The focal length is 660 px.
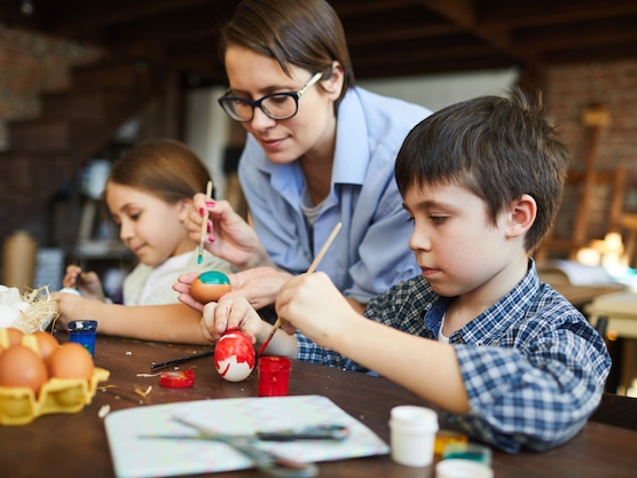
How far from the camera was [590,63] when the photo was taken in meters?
6.54

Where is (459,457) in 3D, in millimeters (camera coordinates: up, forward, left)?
(-244, 734, -158)

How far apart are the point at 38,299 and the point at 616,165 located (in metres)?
6.23

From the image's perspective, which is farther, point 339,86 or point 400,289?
point 339,86

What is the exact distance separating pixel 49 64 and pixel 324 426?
6869 mm

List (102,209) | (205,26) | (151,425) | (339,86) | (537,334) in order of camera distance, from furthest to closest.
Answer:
(205,26), (102,209), (339,86), (537,334), (151,425)

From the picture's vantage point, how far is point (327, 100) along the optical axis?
1.68 metres

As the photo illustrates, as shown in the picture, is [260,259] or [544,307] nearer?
[544,307]

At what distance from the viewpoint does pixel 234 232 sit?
1.63 meters

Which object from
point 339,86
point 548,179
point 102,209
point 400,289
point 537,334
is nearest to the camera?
point 537,334

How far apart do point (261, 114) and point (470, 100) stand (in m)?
0.54

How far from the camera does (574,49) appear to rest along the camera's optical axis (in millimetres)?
6488

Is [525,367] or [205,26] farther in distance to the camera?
[205,26]

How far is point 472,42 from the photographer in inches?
246

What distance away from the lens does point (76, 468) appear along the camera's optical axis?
26.7 inches

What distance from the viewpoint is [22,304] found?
1.12 metres

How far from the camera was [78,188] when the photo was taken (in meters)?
6.95

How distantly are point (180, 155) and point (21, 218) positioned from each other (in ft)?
13.5

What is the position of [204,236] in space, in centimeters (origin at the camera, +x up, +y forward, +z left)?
(1, 146, 25)

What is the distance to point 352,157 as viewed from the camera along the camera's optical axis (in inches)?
66.5

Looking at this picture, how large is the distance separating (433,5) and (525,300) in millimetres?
4127

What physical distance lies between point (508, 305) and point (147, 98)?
6062mm

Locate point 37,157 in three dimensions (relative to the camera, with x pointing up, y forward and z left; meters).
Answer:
(0.71, 5.74, 2.45)
